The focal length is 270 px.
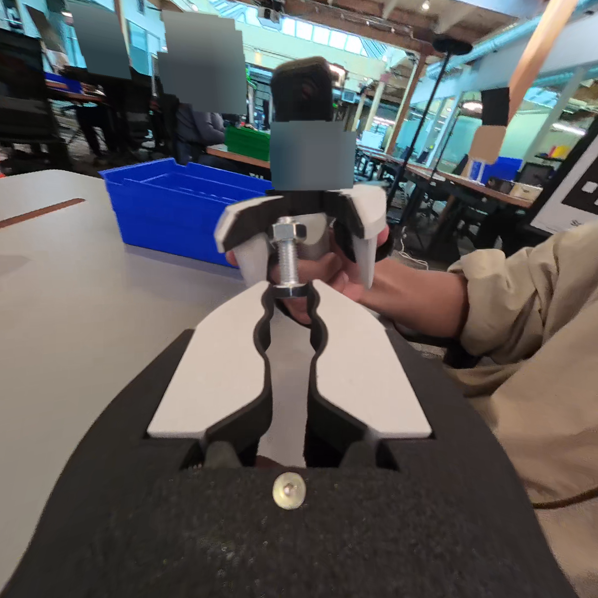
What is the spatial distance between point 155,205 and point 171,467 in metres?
0.395

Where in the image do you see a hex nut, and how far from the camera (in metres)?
(287, 231), 0.123 metres

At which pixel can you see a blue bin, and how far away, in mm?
(181, 208), 371 mm

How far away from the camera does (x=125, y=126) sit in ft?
9.639

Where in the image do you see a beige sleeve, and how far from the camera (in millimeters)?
[528, 330], 354 millimeters

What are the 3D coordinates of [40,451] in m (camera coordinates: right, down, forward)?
(-0.169, 0.100, 0.171)

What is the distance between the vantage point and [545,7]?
329.3 centimetres

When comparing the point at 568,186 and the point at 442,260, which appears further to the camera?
the point at 442,260

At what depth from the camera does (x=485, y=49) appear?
4.623 meters

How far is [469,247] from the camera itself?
3.577 m

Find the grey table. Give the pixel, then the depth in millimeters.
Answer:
(77,312), 277 millimeters

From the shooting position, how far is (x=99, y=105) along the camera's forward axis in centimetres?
286.9

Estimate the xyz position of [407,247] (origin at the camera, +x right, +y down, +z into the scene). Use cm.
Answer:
(123.8, -58.1, 312.3)

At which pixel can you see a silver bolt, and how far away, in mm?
(287, 260), 127 mm

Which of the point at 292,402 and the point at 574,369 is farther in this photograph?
the point at 574,369

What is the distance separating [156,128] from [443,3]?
4.926 meters

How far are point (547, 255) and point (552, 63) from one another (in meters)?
5.703

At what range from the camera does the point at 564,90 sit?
379.7 centimetres

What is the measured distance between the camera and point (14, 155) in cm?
229.6

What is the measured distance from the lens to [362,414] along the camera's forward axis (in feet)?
0.217

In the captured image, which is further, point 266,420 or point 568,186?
point 568,186

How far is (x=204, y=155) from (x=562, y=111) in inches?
196.36
